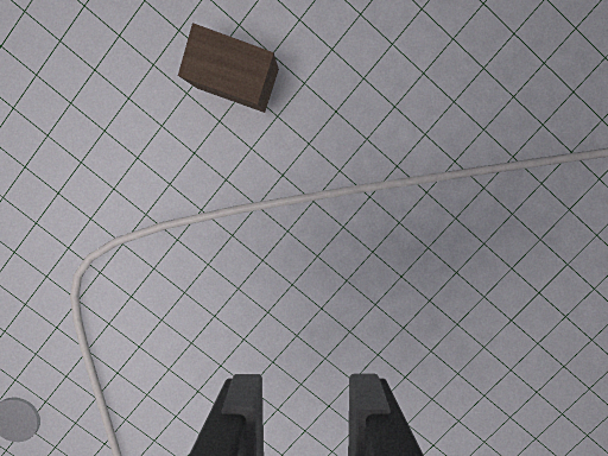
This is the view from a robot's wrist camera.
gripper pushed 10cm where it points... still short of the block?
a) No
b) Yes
a
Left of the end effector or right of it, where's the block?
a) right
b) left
b
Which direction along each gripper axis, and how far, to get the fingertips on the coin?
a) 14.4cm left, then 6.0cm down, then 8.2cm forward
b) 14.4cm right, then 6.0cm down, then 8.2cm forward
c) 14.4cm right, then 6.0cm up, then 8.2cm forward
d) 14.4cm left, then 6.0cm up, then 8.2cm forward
a
